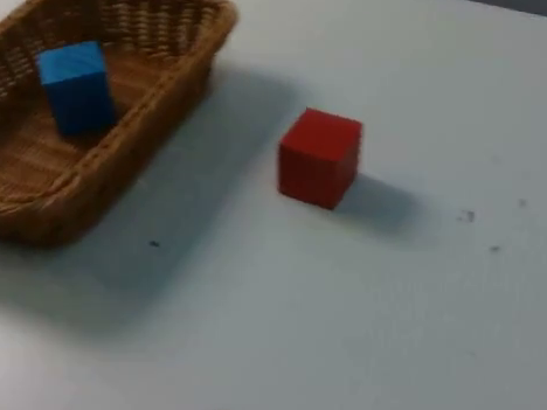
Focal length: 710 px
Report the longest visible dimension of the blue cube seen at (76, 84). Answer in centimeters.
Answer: The actual length of the blue cube seen at (76, 84) is close to 7.3 cm.
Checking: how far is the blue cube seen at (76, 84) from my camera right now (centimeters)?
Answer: Relative to the camera, the blue cube seen at (76, 84) sits at a depth of 58.0 cm.
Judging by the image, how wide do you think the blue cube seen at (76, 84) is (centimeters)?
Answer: Side to side, the width of the blue cube seen at (76, 84) is about 4.9 cm.
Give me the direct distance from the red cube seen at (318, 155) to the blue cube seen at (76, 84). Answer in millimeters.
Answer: The straight-line distance between the red cube seen at (318, 155) and the blue cube seen at (76, 84) is 212 mm.
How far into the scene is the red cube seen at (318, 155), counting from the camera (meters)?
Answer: The depth of the red cube seen at (318, 155) is 0.520 m.
